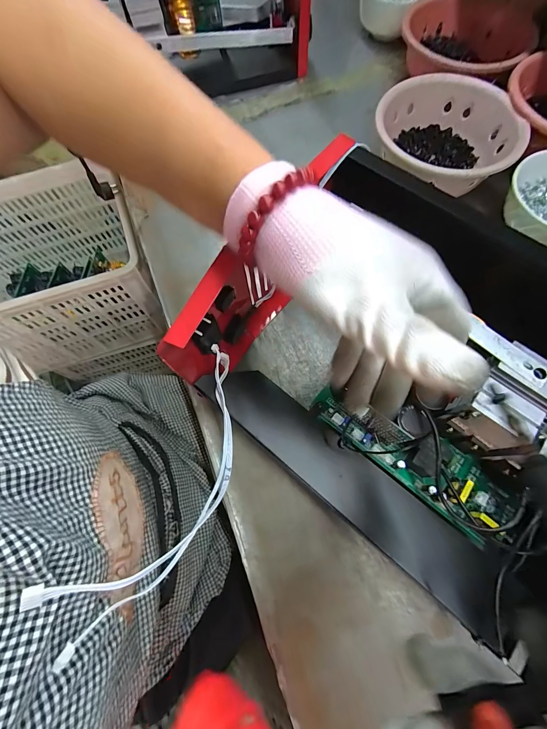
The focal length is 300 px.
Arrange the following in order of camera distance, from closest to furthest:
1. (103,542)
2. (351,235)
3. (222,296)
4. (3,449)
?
(351,235) → (3,449) → (103,542) → (222,296)

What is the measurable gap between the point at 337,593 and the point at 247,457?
0.486 ft

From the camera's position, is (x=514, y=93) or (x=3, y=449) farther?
(x=514, y=93)

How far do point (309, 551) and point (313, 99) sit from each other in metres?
0.661

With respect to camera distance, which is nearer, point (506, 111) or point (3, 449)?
point (3, 449)

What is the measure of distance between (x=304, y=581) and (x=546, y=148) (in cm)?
56.4

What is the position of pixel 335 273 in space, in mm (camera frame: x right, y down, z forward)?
(28, -41, 136)

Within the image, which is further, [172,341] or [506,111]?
[506,111]

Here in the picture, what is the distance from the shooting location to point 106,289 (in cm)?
65.3

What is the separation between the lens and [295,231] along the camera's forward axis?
137 millimetres

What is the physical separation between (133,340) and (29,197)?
1.352ft

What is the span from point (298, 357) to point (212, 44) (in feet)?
1.734

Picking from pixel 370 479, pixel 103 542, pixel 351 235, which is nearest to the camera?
pixel 351 235

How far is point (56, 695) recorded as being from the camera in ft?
0.471

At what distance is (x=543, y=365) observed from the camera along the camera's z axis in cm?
23.3

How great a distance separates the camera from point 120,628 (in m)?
0.196

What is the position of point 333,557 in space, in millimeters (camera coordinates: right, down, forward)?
(57, 183, 284)

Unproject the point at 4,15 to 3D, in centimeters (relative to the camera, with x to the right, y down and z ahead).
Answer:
(-14.8, -19.2, 16.5)

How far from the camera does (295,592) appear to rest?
0.919ft

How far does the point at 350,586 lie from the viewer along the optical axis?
277mm

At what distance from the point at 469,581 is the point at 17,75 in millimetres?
484

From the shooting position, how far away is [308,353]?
35.2 centimetres

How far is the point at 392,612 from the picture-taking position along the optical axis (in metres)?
0.263
